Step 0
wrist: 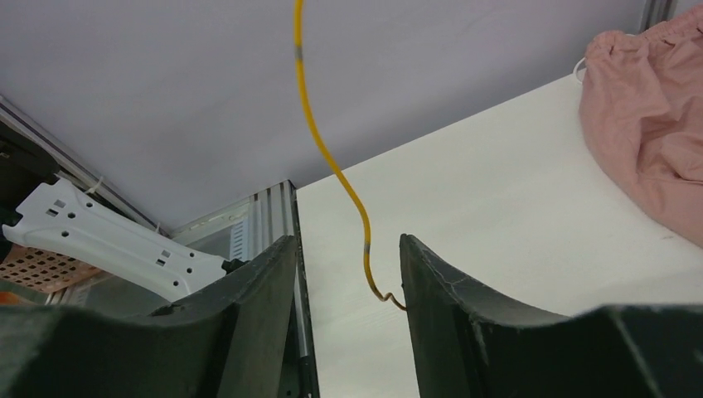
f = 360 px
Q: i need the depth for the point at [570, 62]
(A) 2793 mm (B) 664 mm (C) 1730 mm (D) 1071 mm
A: (B) 664 mm
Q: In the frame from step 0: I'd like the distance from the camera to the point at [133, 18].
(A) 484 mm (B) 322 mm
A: (A) 484 mm
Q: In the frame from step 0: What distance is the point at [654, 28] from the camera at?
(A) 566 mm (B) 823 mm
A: (A) 566 mm
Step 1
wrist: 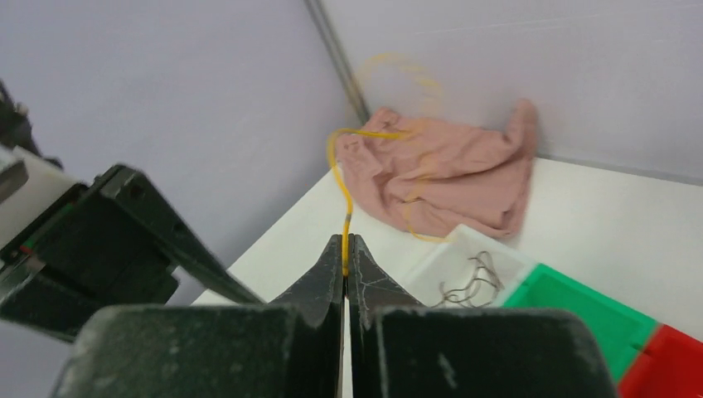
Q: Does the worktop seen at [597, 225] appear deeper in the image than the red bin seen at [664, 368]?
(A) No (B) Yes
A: (B) Yes
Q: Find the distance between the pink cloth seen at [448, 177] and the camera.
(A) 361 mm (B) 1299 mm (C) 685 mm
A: (C) 685 mm
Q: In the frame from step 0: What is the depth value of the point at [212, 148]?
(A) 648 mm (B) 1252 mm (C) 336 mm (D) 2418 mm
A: (A) 648 mm
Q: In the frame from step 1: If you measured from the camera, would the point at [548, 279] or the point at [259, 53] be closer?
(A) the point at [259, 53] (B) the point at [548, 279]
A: (B) the point at [548, 279]
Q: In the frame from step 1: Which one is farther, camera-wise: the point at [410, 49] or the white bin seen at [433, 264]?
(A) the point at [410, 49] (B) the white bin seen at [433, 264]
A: (A) the point at [410, 49]
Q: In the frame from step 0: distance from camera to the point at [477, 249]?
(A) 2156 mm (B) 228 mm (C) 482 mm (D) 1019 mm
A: (C) 482 mm
